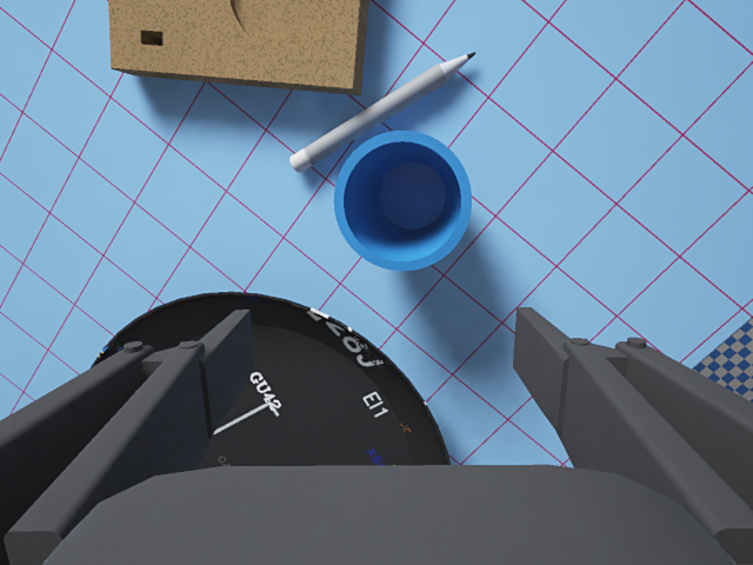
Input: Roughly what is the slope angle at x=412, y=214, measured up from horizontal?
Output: 0°
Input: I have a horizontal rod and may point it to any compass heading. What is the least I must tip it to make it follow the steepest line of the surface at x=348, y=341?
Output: 39°
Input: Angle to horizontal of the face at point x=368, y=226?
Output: 83°
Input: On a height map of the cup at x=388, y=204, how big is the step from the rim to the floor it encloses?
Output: 50mm
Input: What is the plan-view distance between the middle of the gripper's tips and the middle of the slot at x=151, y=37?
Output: 170mm
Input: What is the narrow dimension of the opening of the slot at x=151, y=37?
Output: 6mm
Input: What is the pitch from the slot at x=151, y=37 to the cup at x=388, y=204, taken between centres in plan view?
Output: 144mm
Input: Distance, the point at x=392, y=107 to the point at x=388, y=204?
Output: 45mm
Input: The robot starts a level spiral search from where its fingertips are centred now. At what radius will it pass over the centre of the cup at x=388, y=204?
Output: 46mm
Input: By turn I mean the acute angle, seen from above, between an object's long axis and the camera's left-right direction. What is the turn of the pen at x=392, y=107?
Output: 29°
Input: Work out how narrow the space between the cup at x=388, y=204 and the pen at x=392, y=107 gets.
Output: 16mm
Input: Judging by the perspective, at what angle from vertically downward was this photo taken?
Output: 16°
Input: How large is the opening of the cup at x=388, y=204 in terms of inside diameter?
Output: 47mm
